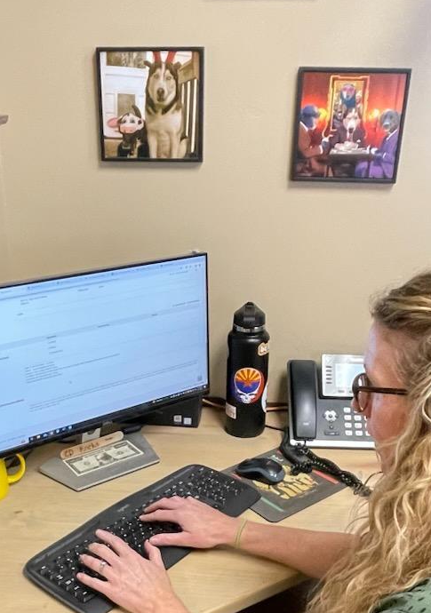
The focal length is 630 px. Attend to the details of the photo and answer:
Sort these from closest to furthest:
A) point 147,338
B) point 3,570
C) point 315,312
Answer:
point 3,570 < point 147,338 < point 315,312

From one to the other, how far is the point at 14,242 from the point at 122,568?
2.99ft

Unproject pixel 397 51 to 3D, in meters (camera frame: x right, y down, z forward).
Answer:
(0.41, -0.56, 1.43)

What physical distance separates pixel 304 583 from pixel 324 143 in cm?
98

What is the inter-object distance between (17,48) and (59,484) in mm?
977

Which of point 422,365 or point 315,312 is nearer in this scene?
point 422,365

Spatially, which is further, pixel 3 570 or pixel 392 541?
pixel 3 570

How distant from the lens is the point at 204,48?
57.9 inches

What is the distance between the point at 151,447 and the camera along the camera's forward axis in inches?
56.7

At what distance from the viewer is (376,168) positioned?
1.50m

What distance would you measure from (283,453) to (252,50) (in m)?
0.91

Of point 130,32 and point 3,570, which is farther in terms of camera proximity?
point 130,32

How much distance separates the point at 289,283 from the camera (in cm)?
161

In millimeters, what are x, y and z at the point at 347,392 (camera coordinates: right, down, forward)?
(331, 214, 1540)

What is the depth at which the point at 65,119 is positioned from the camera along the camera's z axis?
1.53m

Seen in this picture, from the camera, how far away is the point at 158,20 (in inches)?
57.6

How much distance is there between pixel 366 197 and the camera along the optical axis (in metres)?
1.53

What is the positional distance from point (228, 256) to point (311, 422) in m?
0.47

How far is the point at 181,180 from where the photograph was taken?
5.11 feet

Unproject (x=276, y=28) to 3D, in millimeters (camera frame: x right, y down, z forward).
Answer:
(138, -611, 1446)

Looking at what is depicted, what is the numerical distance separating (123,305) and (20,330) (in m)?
0.22

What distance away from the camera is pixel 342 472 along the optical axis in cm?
134

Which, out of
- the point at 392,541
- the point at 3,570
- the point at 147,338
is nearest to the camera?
the point at 392,541
